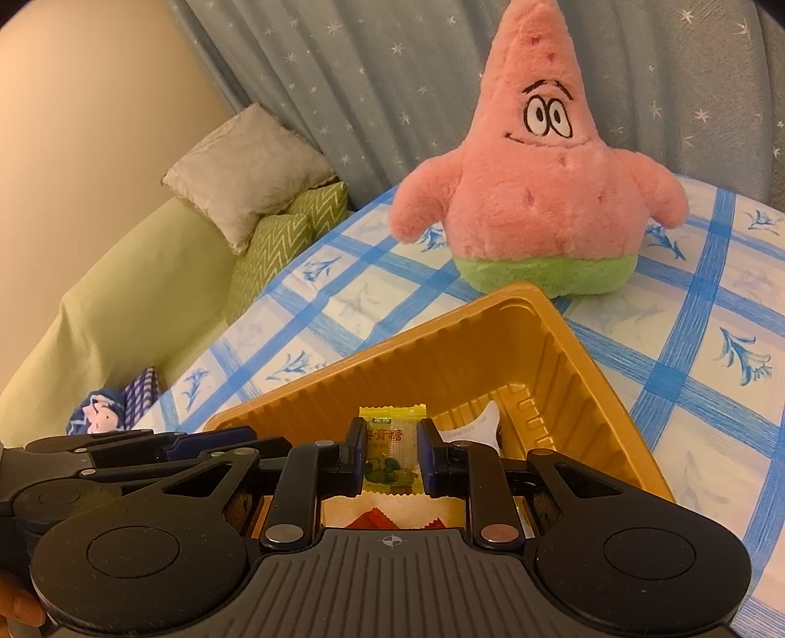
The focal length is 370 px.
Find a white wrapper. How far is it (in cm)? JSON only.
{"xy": [479, 425], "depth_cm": 23.5}
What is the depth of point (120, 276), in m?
0.945
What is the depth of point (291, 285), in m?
0.481
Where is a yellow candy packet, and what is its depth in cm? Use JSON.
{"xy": [393, 442], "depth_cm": 13.3}
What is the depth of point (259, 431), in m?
0.264
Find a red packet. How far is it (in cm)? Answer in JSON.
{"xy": [378, 520], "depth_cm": 21.4}
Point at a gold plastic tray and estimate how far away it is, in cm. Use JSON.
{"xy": [393, 344], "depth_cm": 24.0}
